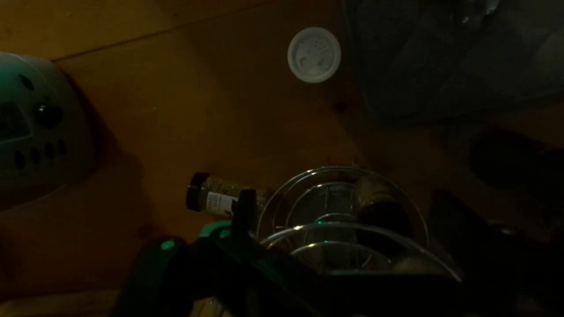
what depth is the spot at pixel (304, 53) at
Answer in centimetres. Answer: 25.0 centimetres
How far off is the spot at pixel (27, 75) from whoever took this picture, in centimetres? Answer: 32.9 centimetres
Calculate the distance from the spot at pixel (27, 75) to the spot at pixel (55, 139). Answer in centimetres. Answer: 7.0 centimetres
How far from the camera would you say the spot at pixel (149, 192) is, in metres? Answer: 0.411 metres
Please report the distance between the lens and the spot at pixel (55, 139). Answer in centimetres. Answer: 33.5 centimetres
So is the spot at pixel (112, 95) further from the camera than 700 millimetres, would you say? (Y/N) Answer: N
